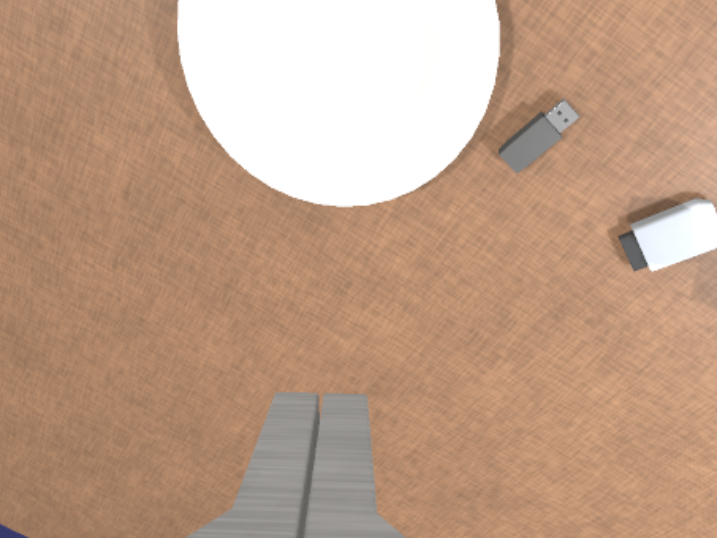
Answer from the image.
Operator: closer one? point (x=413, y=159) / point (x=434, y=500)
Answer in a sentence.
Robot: Point (x=413, y=159) is the nearer one.
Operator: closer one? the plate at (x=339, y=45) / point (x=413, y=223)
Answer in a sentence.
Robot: The plate at (x=339, y=45) is the nearer one.
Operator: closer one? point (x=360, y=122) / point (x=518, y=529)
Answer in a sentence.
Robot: Point (x=360, y=122) is the nearer one.
